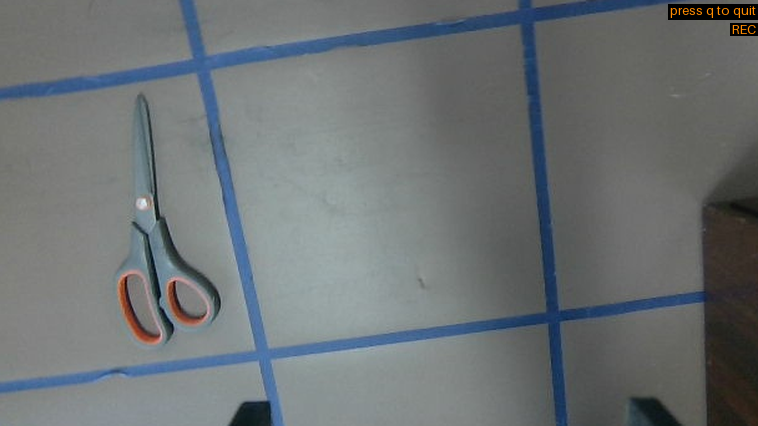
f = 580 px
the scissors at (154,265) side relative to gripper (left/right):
left
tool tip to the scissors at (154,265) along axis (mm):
299
